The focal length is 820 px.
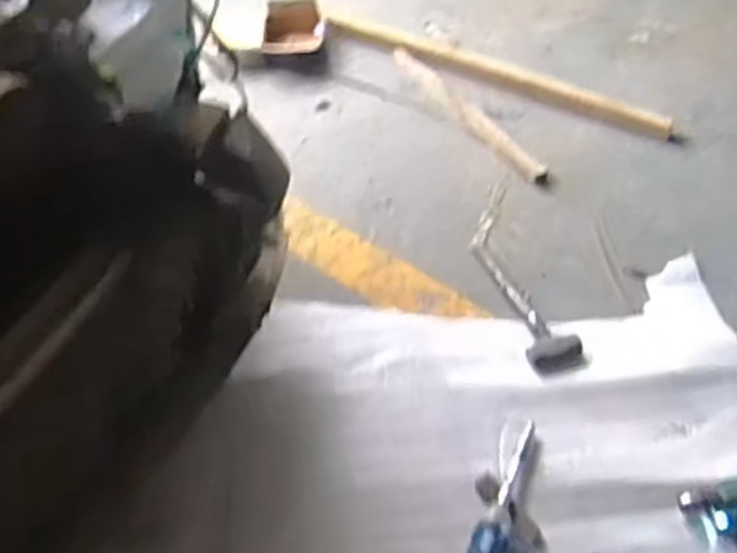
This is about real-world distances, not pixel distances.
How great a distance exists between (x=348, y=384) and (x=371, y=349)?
0.09 m

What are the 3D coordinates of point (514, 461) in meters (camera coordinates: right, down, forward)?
(0.268, 0.340, 1.579)

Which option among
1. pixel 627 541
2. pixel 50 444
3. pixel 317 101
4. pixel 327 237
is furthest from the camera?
pixel 317 101

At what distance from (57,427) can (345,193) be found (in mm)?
1060

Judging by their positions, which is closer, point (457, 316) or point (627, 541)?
point (627, 541)

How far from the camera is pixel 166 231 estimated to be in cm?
114.0

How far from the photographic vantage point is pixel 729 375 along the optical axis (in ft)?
5.40

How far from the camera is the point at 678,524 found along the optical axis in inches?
59.28

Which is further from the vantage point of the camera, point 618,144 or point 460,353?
point 618,144

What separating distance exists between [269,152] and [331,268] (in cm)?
58.5

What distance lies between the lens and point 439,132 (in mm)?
2134

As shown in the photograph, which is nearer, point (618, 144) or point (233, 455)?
point (233, 455)

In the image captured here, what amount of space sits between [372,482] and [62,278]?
2.493 feet

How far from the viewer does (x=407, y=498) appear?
158.1 cm

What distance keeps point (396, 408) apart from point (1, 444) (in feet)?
2.57

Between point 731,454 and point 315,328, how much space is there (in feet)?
2.75

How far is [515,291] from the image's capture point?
1.84 m

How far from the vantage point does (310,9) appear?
2352 mm

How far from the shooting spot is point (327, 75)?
232.8 centimetres

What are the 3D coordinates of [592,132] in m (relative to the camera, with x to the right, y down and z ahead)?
(0.566, -0.369, 2.101)

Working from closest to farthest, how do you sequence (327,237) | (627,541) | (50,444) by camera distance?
1. (50,444)
2. (627,541)
3. (327,237)

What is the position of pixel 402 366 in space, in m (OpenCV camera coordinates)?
(0.068, 0.183, 1.718)

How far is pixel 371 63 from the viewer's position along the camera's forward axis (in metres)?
2.30
